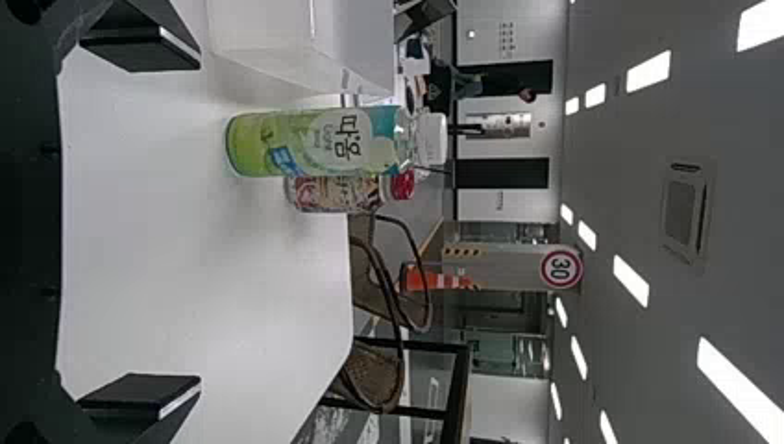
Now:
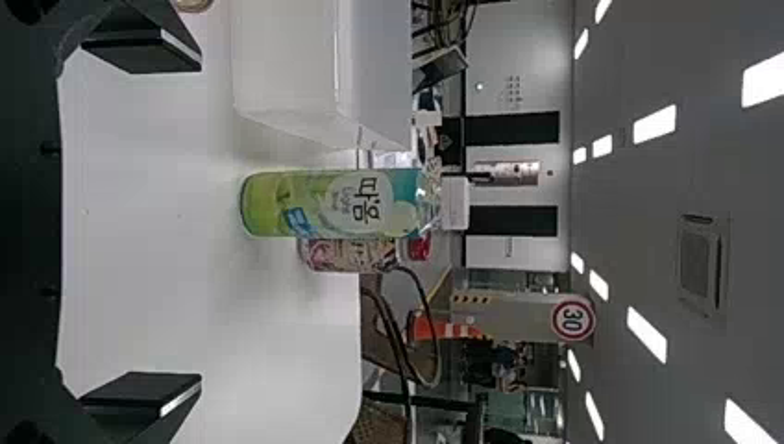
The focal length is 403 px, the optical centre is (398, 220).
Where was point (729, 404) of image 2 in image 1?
[703, 342]
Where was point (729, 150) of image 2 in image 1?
[720, 97]
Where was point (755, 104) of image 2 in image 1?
[749, 48]
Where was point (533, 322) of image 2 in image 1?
[522, 272]
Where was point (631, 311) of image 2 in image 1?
[617, 259]
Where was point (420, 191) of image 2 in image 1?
[399, 128]
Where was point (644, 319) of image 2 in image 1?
[629, 266]
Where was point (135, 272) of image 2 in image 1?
[130, 205]
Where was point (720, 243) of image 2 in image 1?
[705, 191]
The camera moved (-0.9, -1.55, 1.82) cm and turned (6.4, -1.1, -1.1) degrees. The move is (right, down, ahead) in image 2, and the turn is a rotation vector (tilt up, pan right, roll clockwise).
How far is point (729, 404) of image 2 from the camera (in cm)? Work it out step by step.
Match in image 1: (703, 342)
Lens distortion: small
With the camera's turn undone = (703, 342) rotated by (-6.4, 1.1, 1.1) degrees = (726, 402)
Shift in x = 726 - 729 = -3 px, too small to triangulate
Estimated depth ≈ 306.1 cm
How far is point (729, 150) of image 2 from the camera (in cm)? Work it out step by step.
Match in image 1: (720, 97)
Lens distortion: small
With the camera's turn undone = (720, 97) rotated by (-6.4, 1.1, 1.1) degrees = (726, 149)
Shift in x = 726 - 729 = -3 px, too small to triangulate
Estimated depth ≈ 311.2 cm
